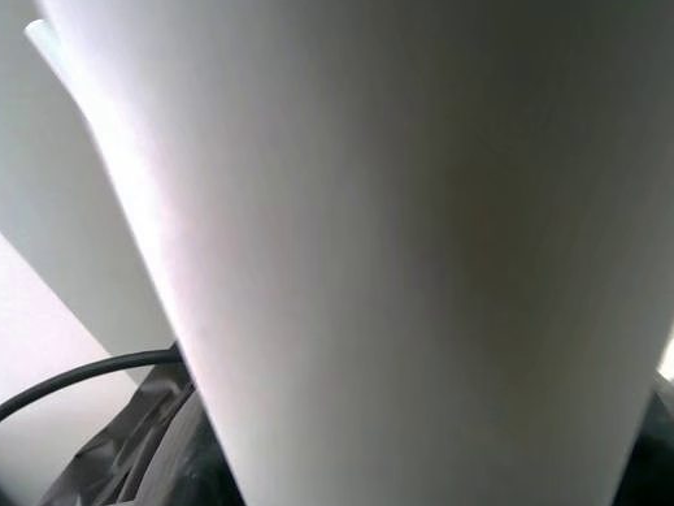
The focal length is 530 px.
the surface at 244,0 ↔ the surface at 394,433 distance - 1.6 in
direct distance the surface at 314,245–the surface at 259,81 - 0.5 in
Distance (the surface at 259,394, the surface at 477,178) - 1.2 in
